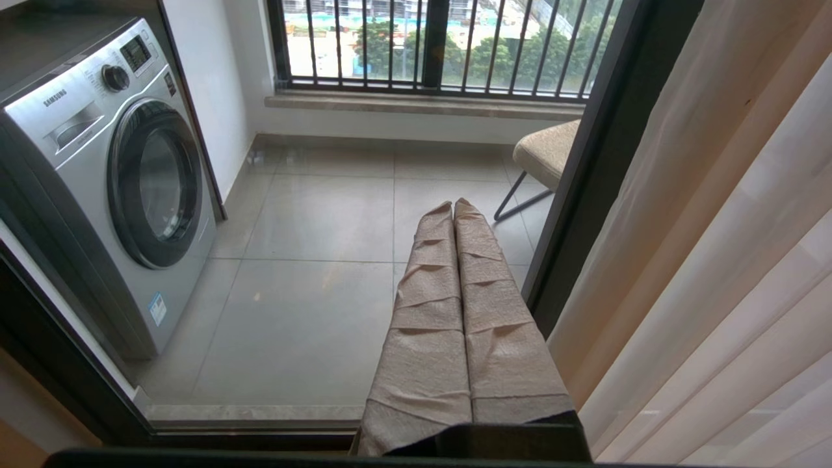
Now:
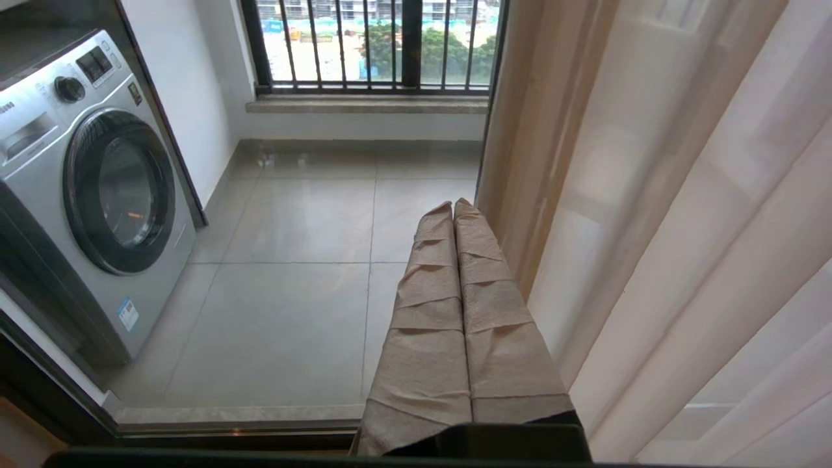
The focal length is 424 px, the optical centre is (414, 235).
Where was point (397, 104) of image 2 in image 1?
[417, 105]
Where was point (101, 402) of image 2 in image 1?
[132, 397]
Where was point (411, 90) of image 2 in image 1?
[432, 90]
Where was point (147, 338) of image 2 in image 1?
[173, 333]
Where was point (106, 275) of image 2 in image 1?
[141, 269]
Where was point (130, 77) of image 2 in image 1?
[166, 67]
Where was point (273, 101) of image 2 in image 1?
[293, 96]
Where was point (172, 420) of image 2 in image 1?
[203, 417]
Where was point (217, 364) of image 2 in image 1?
[244, 361]
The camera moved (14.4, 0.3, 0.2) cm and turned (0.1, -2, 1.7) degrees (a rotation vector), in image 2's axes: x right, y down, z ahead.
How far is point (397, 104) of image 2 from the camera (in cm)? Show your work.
Match in image 1: (417, 105)
Lens distortion: small
With the camera's turn undone = (417, 105) rotated by (-0.1, 2, -1.7) degrees = (428, 105)
Disparity in x = 428 - 397 = 31 px
Pixels from centre = 428 - 414 = 14 px
Depth = (focal length * move right - pixels from centre * move ahead) / disparity = (424 * 14.4 - 14 * 0.2) / 31 = (6105.6 - 2.8) / 31 = 6102.8 / 31 = 196.9 cm
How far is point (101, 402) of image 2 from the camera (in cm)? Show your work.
Match in image 1: (132, 397)
Lens distortion: small
With the camera's turn undone = (132, 397) rotated by (-0.1, 2, -1.7) degrees = (157, 402)
Disparity in x = 157 - 101 = 56 px
Pixels from centre = 157 - 414 = -257 px
Depth = (focal length * move right - pixels from centre * move ahead) / disparity = (424 * 14.4 - (-257) * 0.2) / 56 = (6105.6 - (-51.4)) / 56 = 6157 / 56 = 109.9 cm
